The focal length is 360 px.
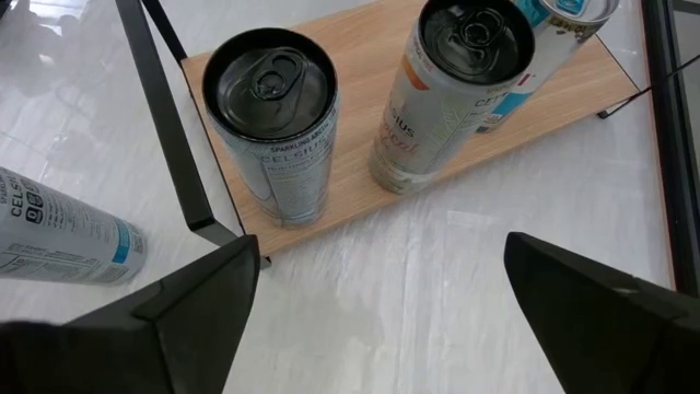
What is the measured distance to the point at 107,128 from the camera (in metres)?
0.340

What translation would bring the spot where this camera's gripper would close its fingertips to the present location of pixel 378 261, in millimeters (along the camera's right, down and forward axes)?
(17, 37, 214)

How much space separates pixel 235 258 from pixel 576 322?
81mm

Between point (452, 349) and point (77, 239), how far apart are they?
0.289 m

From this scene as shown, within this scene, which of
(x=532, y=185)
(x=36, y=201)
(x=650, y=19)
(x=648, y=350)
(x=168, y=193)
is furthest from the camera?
(x=650, y=19)

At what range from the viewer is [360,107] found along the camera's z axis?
1.033 feet

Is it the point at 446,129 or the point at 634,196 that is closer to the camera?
the point at 446,129

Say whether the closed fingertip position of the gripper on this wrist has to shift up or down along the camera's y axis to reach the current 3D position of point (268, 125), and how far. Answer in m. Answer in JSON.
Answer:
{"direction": "up", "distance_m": 0.048}

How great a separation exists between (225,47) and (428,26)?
0.090 meters

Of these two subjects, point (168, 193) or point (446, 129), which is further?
point (168, 193)

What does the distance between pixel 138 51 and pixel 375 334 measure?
25.9 centimetres

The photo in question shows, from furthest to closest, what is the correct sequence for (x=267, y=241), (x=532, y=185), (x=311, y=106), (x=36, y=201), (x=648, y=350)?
(x=532, y=185)
(x=267, y=241)
(x=36, y=201)
(x=311, y=106)
(x=648, y=350)

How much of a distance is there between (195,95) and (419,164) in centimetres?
20.5

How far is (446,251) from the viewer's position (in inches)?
13.03

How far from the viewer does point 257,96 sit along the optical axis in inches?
5.66

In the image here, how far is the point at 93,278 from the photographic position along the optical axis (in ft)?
0.838

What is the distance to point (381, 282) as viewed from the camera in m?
0.317

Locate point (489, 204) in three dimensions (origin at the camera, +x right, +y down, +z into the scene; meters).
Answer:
(0.137, 0.005, 0.349)

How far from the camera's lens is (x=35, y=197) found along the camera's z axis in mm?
192

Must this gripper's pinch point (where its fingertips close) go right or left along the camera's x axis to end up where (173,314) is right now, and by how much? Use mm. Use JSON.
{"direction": "left", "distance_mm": 41}

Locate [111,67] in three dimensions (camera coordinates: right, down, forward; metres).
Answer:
(-0.242, -0.134, 0.361)

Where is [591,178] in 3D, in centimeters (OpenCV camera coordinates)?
(25.0, -2.1, 36.7)

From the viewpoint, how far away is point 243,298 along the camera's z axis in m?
0.093

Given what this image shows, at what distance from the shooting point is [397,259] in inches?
12.78

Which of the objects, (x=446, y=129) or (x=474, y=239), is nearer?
(x=446, y=129)

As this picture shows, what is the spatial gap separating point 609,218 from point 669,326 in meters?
0.358

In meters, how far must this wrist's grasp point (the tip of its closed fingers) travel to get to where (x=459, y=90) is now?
0.093
